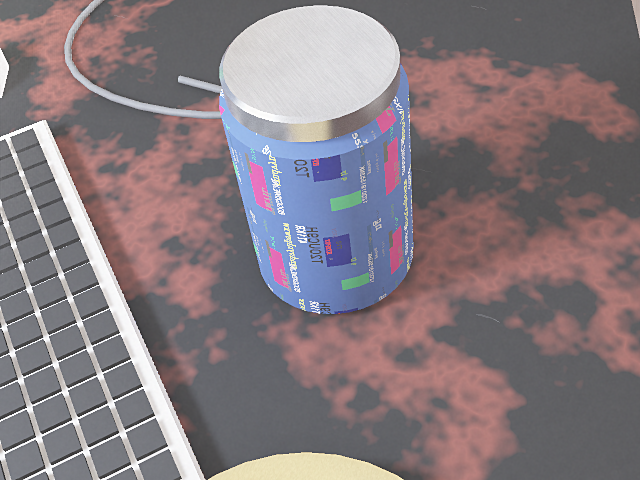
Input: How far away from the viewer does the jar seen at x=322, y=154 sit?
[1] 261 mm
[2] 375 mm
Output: 2
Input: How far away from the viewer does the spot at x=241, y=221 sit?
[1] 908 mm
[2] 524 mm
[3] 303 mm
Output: 2
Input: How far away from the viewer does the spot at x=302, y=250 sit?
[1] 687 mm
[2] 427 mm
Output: 2
